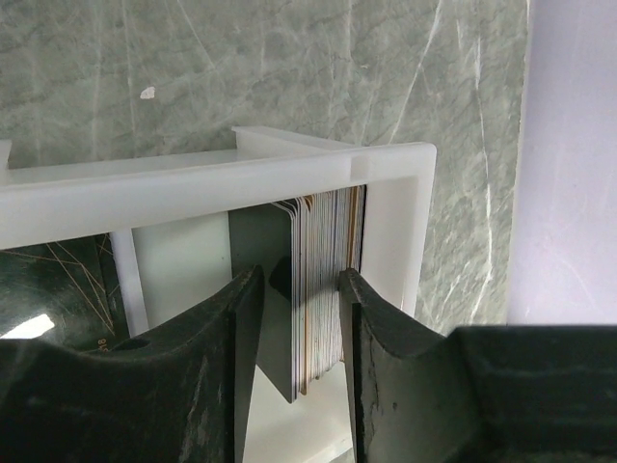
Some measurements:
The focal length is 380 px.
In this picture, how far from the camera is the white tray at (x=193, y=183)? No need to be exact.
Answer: 9 cm
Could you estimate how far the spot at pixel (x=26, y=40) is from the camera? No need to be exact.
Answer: 12 cm
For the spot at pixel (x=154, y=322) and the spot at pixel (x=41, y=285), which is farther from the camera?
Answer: the spot at pixel (x=154, y=322)
